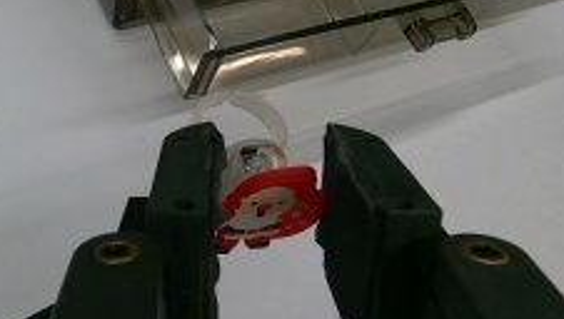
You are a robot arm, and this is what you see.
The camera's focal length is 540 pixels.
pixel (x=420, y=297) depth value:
8 centimetres
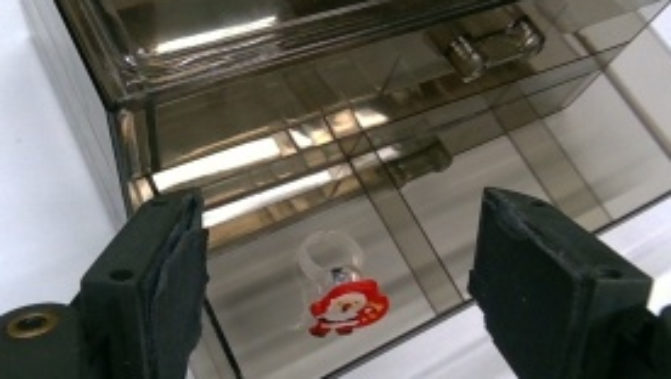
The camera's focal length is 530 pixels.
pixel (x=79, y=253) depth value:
19 centimetres
